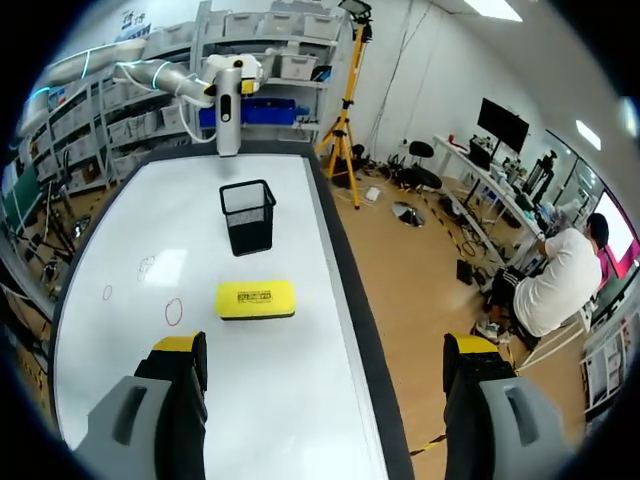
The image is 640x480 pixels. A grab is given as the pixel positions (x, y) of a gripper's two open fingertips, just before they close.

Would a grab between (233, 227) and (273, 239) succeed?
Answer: No

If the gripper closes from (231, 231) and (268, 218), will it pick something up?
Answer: No

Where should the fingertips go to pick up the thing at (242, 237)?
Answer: [[219, 218], [275, 207]]

